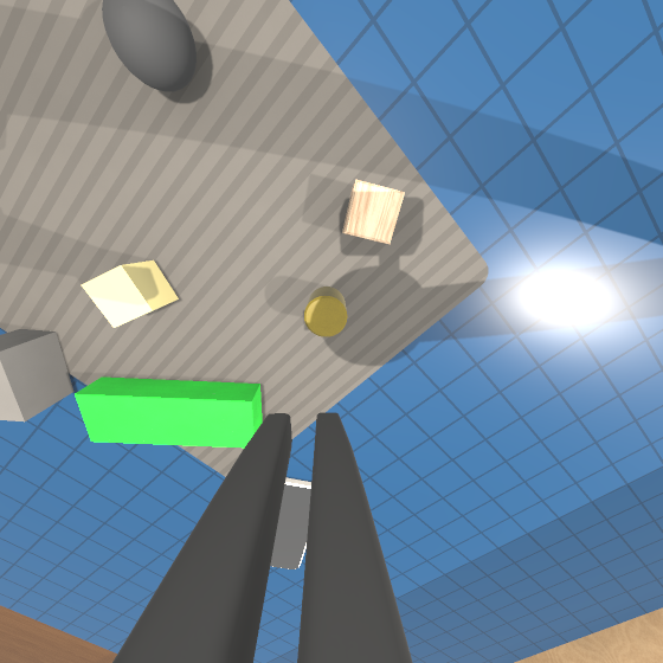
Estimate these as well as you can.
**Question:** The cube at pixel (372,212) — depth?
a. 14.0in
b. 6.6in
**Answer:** b

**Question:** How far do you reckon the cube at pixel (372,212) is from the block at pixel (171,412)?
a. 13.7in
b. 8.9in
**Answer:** b

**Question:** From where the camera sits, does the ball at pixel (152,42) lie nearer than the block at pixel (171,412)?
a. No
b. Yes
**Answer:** b

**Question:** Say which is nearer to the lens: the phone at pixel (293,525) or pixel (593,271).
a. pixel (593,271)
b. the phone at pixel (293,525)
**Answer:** a

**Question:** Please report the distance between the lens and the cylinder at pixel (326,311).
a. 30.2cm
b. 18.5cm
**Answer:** b

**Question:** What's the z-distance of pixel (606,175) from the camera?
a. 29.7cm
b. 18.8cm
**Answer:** b

